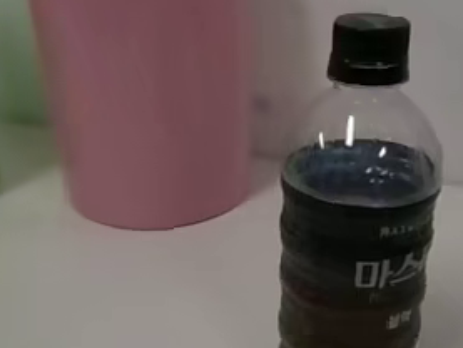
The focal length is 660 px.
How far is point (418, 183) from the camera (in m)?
0.257
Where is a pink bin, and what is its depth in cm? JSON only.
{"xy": [141, 17], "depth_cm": 40.5}
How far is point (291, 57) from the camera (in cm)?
52.9
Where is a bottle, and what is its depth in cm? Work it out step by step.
Location: (361, 188)
Opposite edges: (283, 213), (432, 218)
Span in pixels = sqrt((432 - 283)^2 + (218 - 213)^2) = 149 px
Physical span ≈ 6.1 cm
Distance from the camera = focal length * physical span / span in pixels = 660 * 6.1 / 149 = 27.0 cm
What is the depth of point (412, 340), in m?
0.303
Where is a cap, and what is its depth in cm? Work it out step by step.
Location: (361, 47)
Opposite edges: (334, 47), (407, 50)
Span in pixels = sqrt((407 - 334)^2 + (50 - 47)^2) = 73 px
Physical span ≈ 2.7 cm
Distance from the camera = focal length * physical span / span in pixels = 660 * 2.7 / 73 = 24.4 cm
